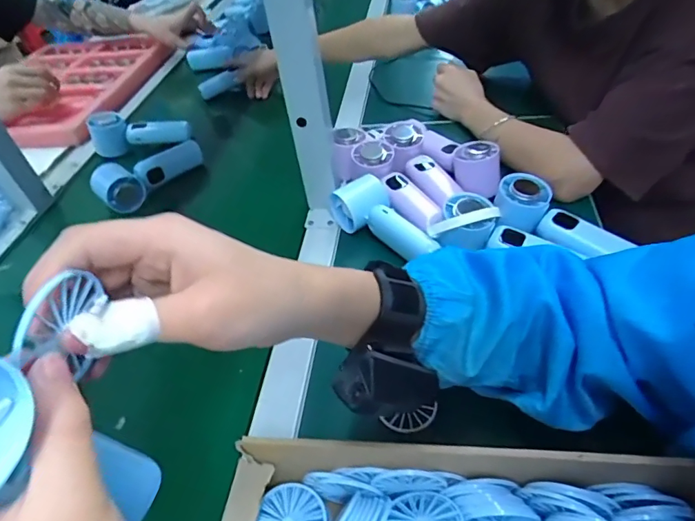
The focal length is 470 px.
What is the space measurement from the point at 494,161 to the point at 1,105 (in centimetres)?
78.8

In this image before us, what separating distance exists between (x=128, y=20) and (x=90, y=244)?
1.004 meters

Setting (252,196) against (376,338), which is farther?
(252,196)

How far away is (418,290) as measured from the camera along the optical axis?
0.295m

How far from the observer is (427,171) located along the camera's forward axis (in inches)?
22.78

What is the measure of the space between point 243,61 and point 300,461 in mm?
764

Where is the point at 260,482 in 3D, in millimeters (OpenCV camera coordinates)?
(-58, 148, 311)

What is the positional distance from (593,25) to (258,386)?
565 millimetres

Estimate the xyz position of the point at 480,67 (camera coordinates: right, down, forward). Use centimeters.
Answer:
(23.6, -34.2, 82.5)

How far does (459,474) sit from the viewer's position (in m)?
0.306

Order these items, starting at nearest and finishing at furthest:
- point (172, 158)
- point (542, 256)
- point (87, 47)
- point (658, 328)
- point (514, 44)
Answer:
point (658, 328), point (542, 256), point (172, 158), point (514, 44), point (87, 47)

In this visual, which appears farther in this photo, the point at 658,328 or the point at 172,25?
the point at 172,25

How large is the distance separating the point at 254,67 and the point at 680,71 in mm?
656

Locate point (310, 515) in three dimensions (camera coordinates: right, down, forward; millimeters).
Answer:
(-25, 172, 315)

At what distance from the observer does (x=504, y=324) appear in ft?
0.982

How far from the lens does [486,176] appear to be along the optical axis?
54.8 centimetres

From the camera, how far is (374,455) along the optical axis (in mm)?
299

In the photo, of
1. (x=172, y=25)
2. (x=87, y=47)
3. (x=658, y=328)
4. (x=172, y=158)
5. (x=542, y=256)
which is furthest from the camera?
(x=87, y=47)

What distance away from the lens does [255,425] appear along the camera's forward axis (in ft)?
1.412

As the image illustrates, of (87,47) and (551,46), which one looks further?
(87,47)

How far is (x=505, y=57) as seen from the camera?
787mm

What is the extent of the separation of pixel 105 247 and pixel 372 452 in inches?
7.94

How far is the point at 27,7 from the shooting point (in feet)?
3.362
